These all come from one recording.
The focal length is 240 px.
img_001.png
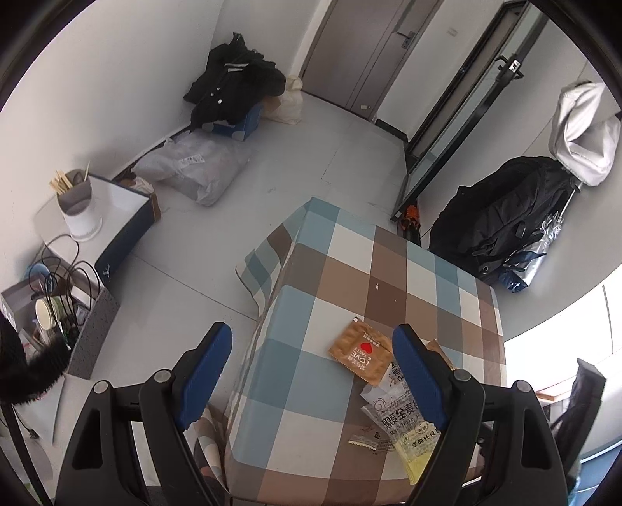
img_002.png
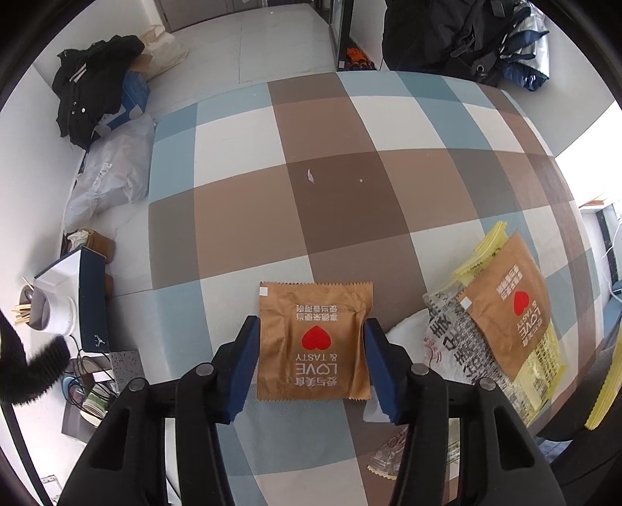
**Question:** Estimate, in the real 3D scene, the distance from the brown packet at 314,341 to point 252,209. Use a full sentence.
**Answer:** Between the brown packet at 314,341 and point 252,209, the distance is 8.3 cm.

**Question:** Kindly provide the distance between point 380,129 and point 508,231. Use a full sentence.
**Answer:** distance from point 380,129 to point 508,231 is roughly 12.8 cm

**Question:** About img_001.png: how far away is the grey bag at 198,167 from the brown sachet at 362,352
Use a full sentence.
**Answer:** A straight line from the brown sachet at 362,352 to the grey bag at 198,167 would be 79.1 cm long.

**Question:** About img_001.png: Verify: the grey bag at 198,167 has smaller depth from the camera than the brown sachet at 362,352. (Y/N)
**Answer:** N

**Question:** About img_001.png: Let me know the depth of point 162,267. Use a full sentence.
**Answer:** Point 162,267 sits 63.0 cm from the camera.

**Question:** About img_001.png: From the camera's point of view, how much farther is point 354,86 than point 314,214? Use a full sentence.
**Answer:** The front-to-back separation from point 314,214 back to point 354,86 is 145.8 cm.

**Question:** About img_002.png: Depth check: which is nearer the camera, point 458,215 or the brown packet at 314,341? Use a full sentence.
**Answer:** Comparing how far point 458,215 and the brown packet at 314,341 are from the camera, the nearer is the brown packet at 314,341.

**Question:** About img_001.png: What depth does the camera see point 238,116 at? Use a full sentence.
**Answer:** Measured from the camera, point 238,116 is 82.9 cm away.

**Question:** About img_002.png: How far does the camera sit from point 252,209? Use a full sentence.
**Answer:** In camera coordinates, point 252,209 has a depth of 13.8 cm.

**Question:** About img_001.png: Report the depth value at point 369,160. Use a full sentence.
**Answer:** Measured from the camera, point 369,160 is 147.0 cm away.

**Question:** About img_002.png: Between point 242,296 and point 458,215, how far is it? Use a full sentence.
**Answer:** As the crow flies, point 458,215 to point 242,296 is 15.0 cm.

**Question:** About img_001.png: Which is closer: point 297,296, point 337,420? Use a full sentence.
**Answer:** In the depth comparison of point 297,296 and point 337,420, the closer one is point 337,420.

